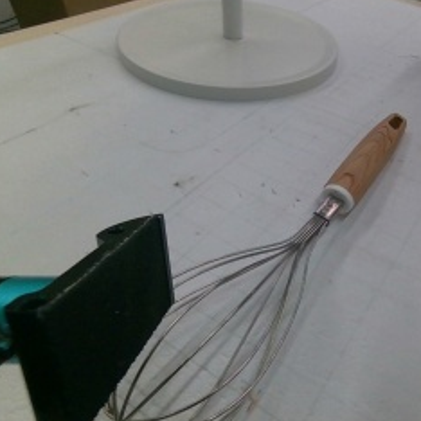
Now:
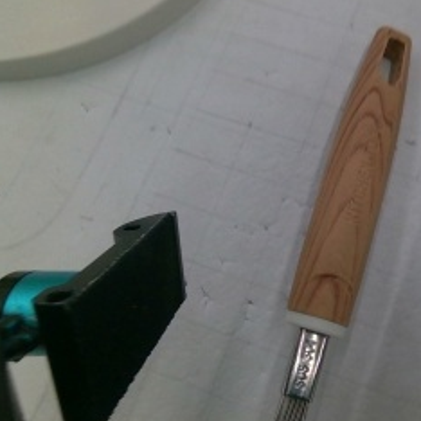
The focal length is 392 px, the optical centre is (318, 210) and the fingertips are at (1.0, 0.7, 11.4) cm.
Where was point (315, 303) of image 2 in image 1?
[341, 181]
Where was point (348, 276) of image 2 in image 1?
[359, 178]
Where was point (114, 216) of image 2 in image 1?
[231, 152]
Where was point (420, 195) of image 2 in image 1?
[402, 180]
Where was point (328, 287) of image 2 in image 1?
[348, 178]
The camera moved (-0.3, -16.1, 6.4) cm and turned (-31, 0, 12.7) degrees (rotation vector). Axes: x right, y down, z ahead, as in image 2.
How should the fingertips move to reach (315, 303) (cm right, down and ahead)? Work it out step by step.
In image 1: (341, 181)
Lens distortion: small
With the camera's turn undone = (341, 181) rotated by (31, 0, -12.7) degrees = (310, -71)
Disparity in y = -71 − 303 = -374 px
Pixels from centre = -71 − 210 = -281 px
Depth = (focal length × move down − pixels from centre × move ahead) / disparity = (392 × (-16.1) − (-281) × 6.4) / (-374) = (-6311.2 − (-1798.4)) / (-374) = -4512.8 / (-374) = 12.1 cm
Right of the camera = (x − centre x) × depth / focal length = (315 − 318) × 12.1 / 392 = -0.1 cm
Down from the camera = (y − centre y) × depth / focal length = (303 − 210) × 12.1 / 392 = 2.9 cm
Offset = (right, down, depth) − fingertips = (-0.1, 2.9, 12.1) − (1.0, 0.7, 11.4) = (-1.1, 2.2, 0.7) cm
Between the fingers? no
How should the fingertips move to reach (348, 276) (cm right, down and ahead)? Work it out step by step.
In image 1: (359, 178)
Lens distortion: small
With the camera's turn undone = (359, 178) rotated by (31, 0, -12.7) degrees = (331, -81)
Disparity in y = -81 − 276 = -357 px
Pixels from centre = -81 − 210 = -291 px
Depth = (focal length × move down − pixels from centre × move ahead) / disparity = (392 × (-16.1) − (-291) × 6.4) / (-357) = (-6311.2 − (-1862.4)) / (-357) = -4448.8 / (-357) = 12.5 cm
Right of the camera = (x − centre x) × depth / focal length = (348 − 318) × 12.5 / 392 = 1.0 cm
Down from the camera = (y − centre y) × depth / focal length = (276 − 210) × 12.5 / 392 = 2.1 cm
Offset = (right, down, depth) − fingertips = (1.0, 2.1, 12.5) − (1.0, 0.7, 11.4) = (0.0, 1.4, 1.1) cm
Between the fingers? maybe
